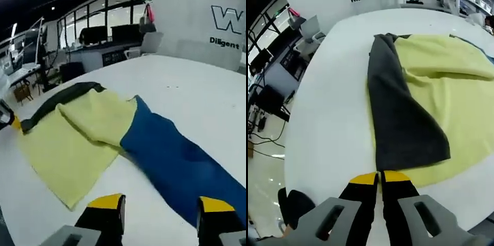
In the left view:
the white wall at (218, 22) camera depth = 1.578 m
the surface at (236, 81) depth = 0.531 m
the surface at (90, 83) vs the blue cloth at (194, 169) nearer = The blue cloth at (194, 169)
